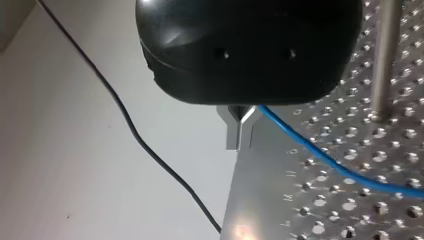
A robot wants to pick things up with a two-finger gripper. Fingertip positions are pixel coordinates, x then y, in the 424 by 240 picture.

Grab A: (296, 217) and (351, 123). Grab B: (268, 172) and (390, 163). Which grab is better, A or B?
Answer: B

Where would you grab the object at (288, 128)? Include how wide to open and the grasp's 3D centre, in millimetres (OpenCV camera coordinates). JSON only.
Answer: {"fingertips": [[262, 120], [379, 150]], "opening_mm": 79, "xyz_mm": [68, 3, 206]}

